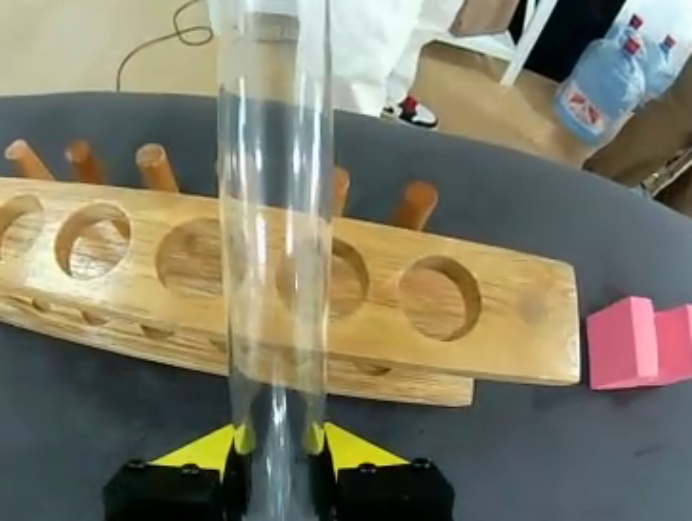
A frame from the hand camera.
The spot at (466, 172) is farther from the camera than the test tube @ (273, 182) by 15.5 cm.
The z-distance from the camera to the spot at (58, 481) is 12.5 cm.
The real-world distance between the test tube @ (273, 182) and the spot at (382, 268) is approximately 3.7 cm.
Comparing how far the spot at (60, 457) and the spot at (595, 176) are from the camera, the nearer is the spot at (60, 457).
